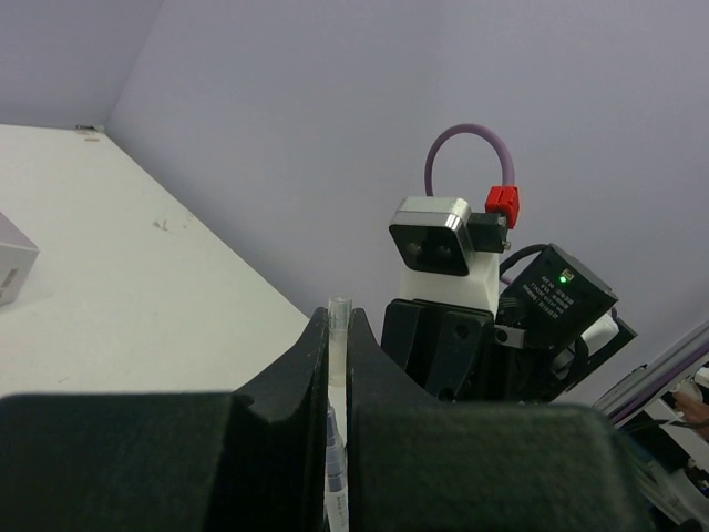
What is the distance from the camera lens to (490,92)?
2.120ft

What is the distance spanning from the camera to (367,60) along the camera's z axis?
2.266 ft

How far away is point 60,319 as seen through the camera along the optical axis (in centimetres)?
45.8

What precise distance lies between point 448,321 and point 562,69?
1.812 feet

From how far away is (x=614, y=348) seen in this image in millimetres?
522

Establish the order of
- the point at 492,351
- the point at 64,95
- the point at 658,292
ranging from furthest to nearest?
the point at 64,95 → the point at 658,292 → the point at 492,351

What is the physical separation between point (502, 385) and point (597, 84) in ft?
1.805

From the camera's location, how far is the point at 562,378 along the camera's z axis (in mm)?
337

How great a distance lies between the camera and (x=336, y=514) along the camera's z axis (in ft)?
0.610

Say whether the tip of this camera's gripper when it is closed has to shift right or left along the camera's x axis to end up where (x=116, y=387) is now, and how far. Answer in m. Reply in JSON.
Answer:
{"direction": "left", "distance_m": 0.243}

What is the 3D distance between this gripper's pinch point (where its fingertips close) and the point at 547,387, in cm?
25.2

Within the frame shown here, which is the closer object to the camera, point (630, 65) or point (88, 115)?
point (630, 65)

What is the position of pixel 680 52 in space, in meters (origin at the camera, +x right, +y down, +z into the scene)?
(0.422, -0.286, 0.564)

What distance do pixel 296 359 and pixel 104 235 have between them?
617 millimetres

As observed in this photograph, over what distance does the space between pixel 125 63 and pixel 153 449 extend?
3.150 ft

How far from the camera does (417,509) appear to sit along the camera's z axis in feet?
0.097

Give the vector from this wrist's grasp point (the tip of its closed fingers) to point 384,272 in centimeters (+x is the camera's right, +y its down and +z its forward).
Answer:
(4.9, -2.0, 61.0)

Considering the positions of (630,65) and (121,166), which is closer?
(630,65)

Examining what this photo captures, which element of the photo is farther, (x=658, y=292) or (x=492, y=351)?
(x=658, y=292)

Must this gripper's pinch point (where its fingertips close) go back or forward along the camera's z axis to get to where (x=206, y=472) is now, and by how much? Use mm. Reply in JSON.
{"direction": "back", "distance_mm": 114}

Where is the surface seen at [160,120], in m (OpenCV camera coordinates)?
(-0.388, -0.287, 0.826)

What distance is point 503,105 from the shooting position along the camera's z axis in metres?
0.645

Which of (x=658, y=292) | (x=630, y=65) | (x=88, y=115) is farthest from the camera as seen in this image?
(x=88, y=115)

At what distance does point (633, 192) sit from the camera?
24.26 inches

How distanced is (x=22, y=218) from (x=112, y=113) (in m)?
0.412

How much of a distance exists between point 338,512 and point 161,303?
466mm

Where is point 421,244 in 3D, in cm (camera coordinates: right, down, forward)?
(3.3, -1.4, 23.6)
